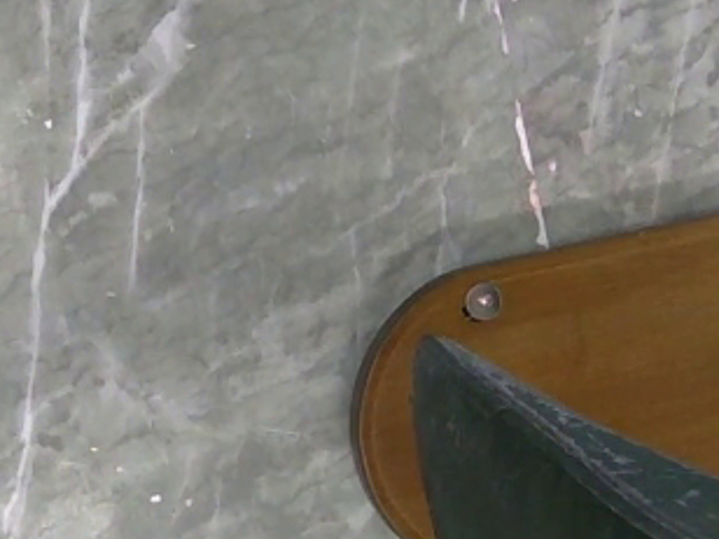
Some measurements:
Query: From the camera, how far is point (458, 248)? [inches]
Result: 13.9 inches
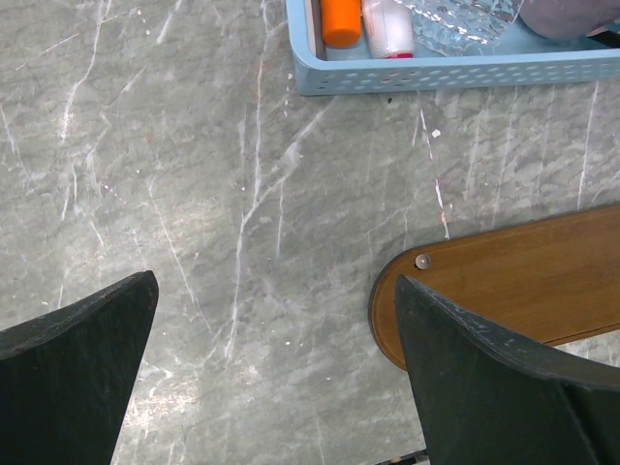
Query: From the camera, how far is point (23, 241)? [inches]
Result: 11.6 inches
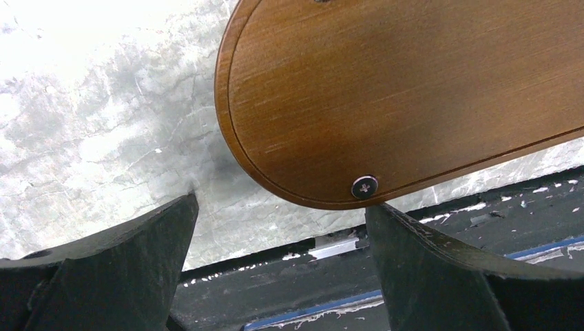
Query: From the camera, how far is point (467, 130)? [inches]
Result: 4.7 inches
